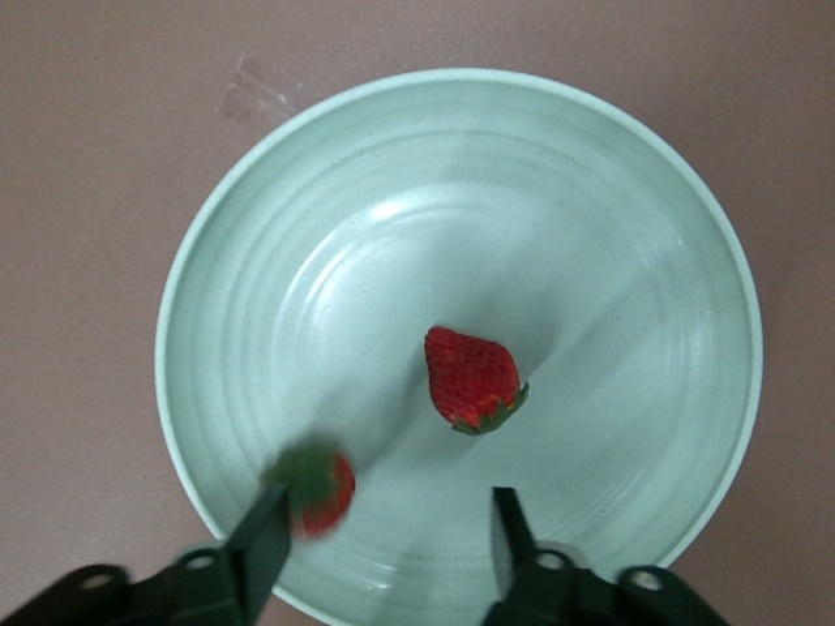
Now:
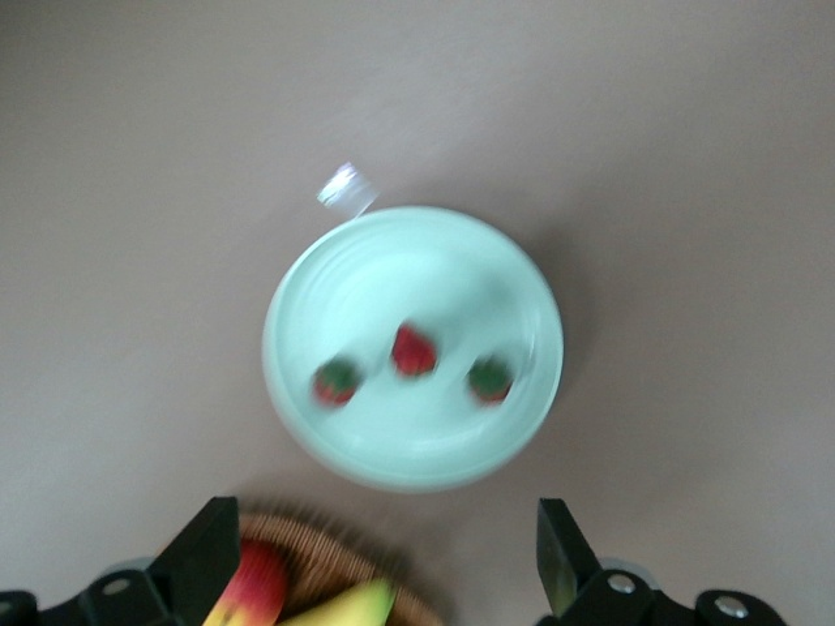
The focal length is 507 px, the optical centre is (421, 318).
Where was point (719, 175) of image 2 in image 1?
out of view
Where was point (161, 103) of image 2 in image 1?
out of view
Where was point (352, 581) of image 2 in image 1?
out of view
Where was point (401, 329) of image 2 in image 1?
[424, 348]
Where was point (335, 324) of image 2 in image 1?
[295, 364]
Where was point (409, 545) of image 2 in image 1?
out of view
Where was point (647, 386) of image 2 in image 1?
out of view
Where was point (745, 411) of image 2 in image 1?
out of view
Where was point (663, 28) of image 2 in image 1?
out of view
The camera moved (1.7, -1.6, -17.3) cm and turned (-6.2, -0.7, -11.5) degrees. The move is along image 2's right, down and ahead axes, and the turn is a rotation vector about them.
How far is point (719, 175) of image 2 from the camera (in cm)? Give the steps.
Same point in image 1: out of view, so can't triangulate
Depth by eye ≈ 31.3 cm
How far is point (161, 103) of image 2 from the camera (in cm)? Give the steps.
Same point in image 1: out of view, so can't triangulate
Depth by eye ≈ 31.9 cm
